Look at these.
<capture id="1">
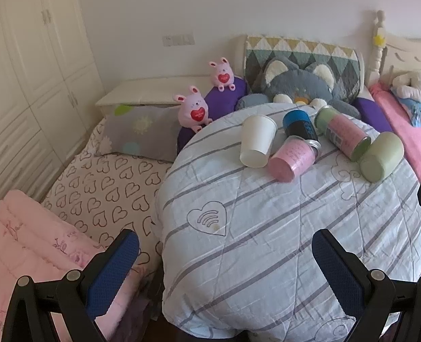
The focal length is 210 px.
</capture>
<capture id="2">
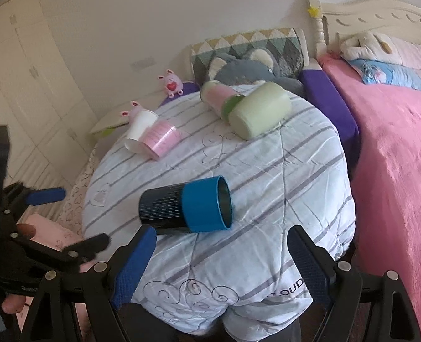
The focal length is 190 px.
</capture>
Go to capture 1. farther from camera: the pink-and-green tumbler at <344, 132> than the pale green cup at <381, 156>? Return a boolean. True
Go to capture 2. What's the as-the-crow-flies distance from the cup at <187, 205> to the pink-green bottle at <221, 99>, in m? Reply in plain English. Approximately 0.242 m.
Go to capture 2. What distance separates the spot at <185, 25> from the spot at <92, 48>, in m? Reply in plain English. approx 0.969 m
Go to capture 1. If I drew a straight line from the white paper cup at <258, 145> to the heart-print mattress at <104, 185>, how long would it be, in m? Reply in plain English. It comes to 0.952 m.
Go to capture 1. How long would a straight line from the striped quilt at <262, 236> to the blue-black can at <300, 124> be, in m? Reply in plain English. Best guess: 0.232 m.
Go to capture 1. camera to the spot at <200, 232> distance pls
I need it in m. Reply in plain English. I'd say 0.310 m.
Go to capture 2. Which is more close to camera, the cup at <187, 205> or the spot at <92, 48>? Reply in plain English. I'd say the cup at <187, 205>.
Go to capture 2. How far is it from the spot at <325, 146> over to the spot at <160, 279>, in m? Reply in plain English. Best guess: 0.317 m.
